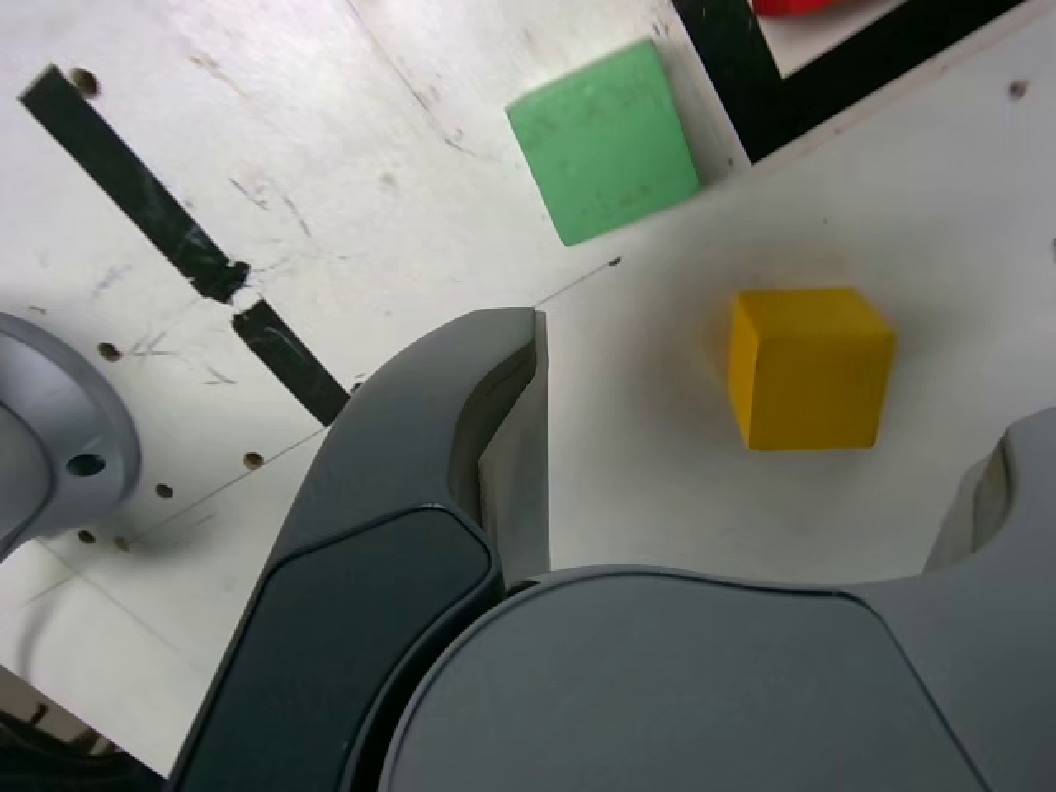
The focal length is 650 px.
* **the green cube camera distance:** 0.17 m
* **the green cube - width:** 0.04 m
